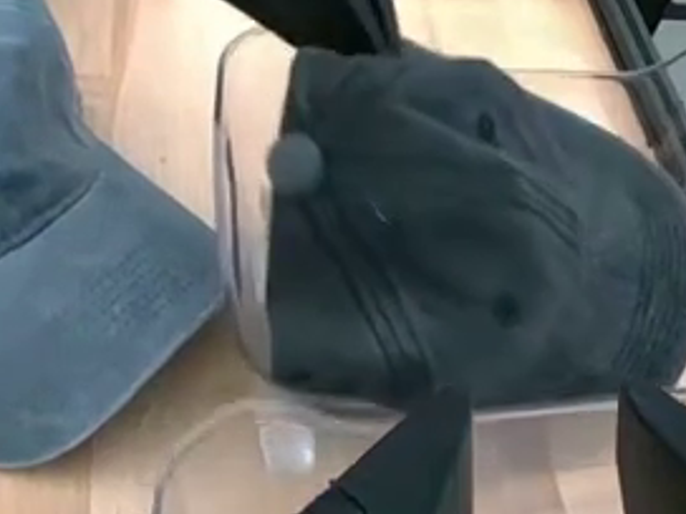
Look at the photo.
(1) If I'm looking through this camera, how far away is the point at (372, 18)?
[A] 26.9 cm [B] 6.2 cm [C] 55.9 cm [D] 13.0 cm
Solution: [A]
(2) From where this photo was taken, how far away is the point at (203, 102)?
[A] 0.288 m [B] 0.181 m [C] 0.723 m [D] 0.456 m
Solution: [D]
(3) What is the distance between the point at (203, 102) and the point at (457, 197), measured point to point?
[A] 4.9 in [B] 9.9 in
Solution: [B]
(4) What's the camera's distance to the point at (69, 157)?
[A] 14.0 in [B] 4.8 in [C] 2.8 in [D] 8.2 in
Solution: [A]
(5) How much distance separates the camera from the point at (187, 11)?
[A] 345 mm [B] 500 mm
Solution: [B]
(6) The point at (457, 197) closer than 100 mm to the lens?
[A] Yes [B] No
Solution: [B]
